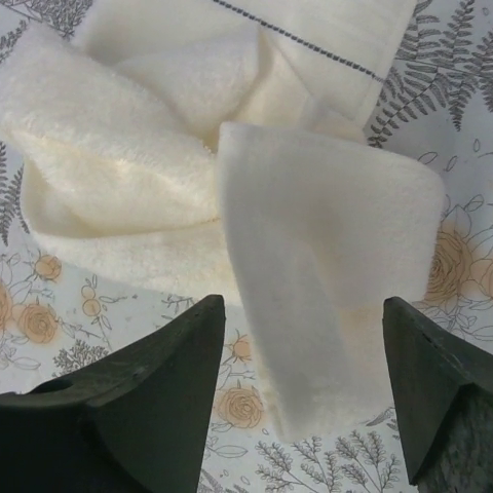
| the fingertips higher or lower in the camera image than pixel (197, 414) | Higher. |
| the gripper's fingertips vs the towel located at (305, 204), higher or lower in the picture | Lower. |
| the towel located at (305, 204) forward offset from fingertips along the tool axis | 48 millimeters. |
